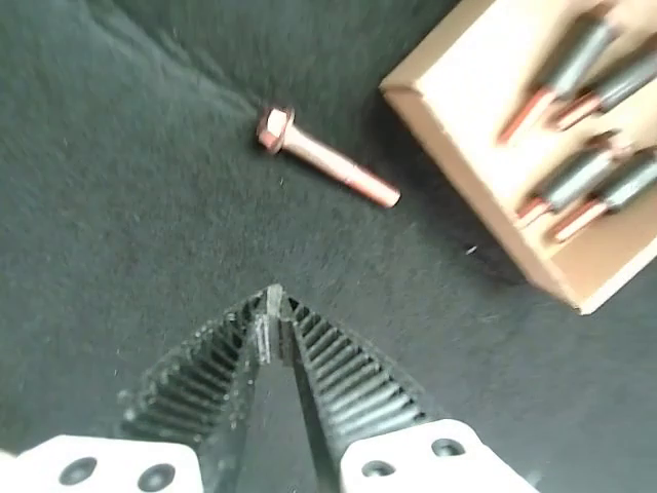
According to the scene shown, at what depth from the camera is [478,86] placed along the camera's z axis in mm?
206

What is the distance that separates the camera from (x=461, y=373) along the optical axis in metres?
0.257

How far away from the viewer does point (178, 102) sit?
19.2 cm

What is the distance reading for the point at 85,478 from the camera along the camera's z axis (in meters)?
0.068

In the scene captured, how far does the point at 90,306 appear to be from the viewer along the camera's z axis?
209mm

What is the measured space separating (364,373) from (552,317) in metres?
0.198

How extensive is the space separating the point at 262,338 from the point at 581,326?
217 mm

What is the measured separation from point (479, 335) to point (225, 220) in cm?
14.8

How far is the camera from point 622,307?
10.28 inches

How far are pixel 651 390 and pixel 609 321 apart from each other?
0.066 meters

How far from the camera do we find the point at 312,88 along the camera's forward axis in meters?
0.201

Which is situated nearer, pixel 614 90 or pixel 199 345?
pixel 199 345

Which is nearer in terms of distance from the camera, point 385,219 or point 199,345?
point 199,345

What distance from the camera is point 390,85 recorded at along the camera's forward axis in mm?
194

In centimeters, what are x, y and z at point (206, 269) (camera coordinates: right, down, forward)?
(-5.2, 1.4, 21.4)

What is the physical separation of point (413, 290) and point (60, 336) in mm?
167

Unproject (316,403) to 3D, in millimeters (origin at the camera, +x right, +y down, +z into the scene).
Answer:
(0, 32, 91)

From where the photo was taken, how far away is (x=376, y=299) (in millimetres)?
235

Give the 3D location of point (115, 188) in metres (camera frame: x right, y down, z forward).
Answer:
(-0.085, -0.022, 0.197)

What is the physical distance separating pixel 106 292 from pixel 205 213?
0.057 m

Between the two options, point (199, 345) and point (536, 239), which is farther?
point (536, 239)
